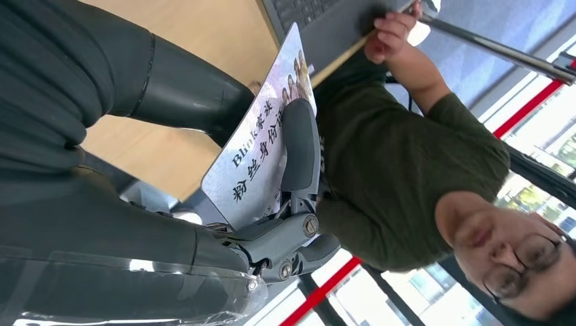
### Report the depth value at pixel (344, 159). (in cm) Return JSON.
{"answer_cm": 65.9}

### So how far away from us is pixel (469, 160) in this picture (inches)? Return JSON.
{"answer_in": 21.5}

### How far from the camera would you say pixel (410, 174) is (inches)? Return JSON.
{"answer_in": 22.3}

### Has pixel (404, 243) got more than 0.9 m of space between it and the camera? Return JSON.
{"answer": false}

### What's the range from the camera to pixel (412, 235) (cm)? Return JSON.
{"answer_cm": 56.1}

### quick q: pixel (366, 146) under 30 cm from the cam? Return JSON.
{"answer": false}

